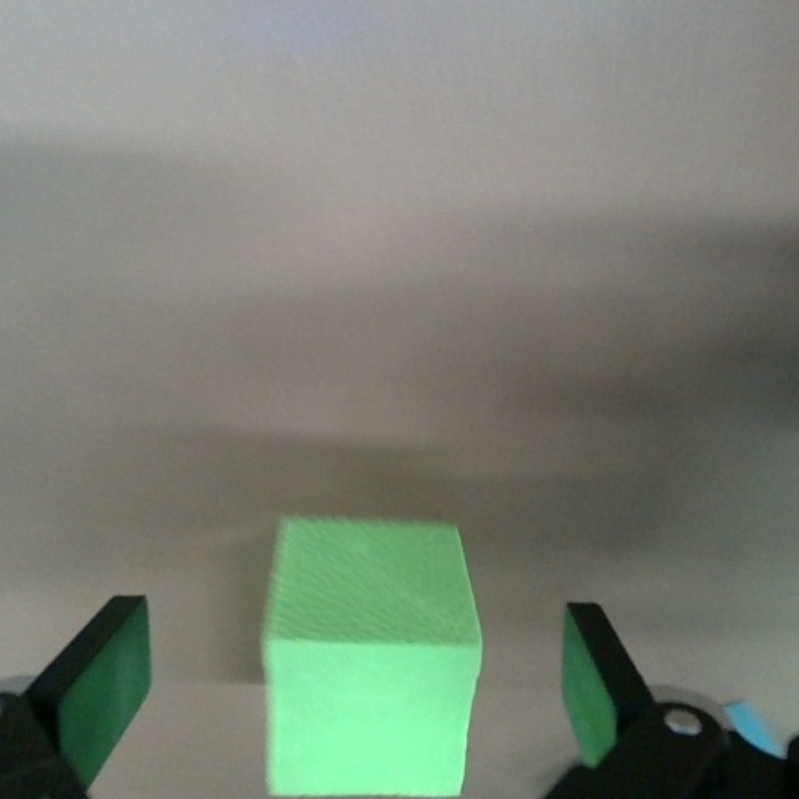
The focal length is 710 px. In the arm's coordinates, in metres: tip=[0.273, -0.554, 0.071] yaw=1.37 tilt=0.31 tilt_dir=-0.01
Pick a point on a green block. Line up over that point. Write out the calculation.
Green block: at (371, 676)
Spot straight below the gripper: (357, 604)
Offset right in the picture ≈ 0.003 m
Offset up in the picture ≈ -0.014 m
Picture right, in the arm's axes = (cos(yaw), sin(yaw)) = (cos(1.37), sin(1.37)) = (0.199, 0.980)
Picture up, in the arm's axes = (-sin(yaw), cos(yaw)) = (-0.980, 0.199)
Move = offset right × picture right + offset up × picture up = 0.003 × (0.199, 0.980) + (-0.014) × (-0.980, 0.199) = (0.014, 0.000) m
New position = tip + move = (0.273, -0.554) + (0.014, 0.000) = (0.287, -0.554) m
Distance to move = √(0.014² + 0.000²) = 0.014 m
Lined up before moving (within 0.02 m)? 0.014 < 0.02, so yes
